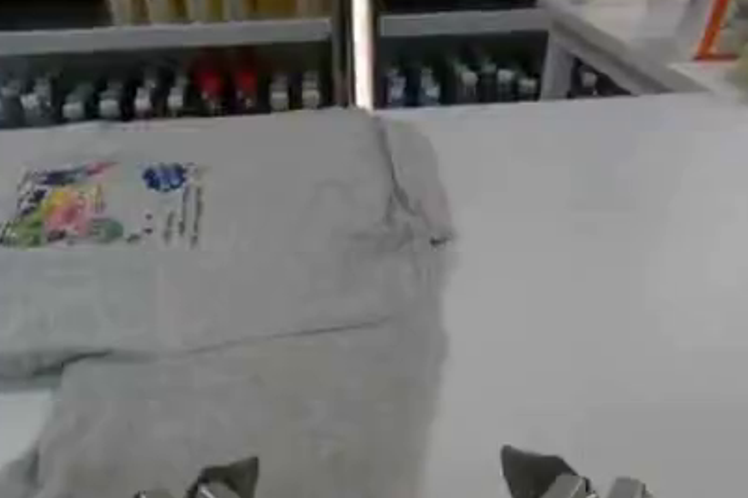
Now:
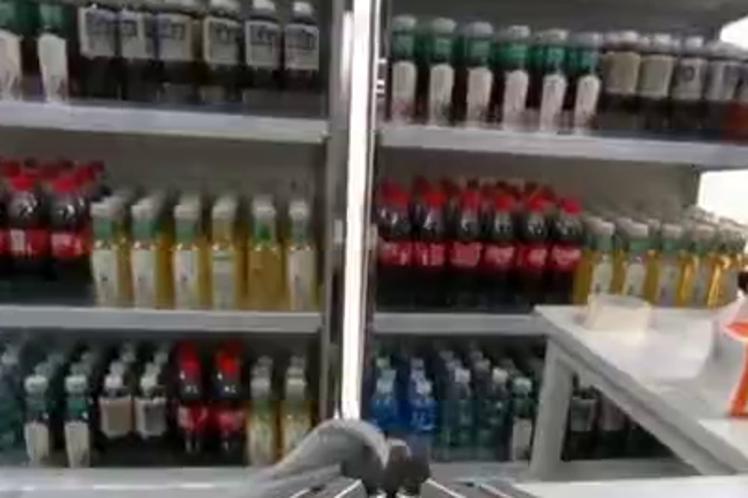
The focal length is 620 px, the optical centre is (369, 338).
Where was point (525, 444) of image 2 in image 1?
hidden
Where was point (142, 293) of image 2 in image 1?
[154, 8]
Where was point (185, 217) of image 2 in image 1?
out of view
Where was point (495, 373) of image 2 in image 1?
[501, 74]
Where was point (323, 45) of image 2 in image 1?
out of view
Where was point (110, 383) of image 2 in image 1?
[140, 104]
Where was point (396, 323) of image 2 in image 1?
[403, 26]
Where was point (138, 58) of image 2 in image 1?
out of view
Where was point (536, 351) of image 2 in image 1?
[544, 54]
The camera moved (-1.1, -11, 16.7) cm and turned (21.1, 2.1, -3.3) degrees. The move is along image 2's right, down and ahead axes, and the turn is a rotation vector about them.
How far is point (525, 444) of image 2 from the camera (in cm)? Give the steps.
In image 1: hidden, so can't triangulate
Depth by eye ~ 132.0 cm
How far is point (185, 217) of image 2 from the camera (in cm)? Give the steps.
In image 1: out of view, so can't triangulate
Depth by eye ~ 114.1 cm
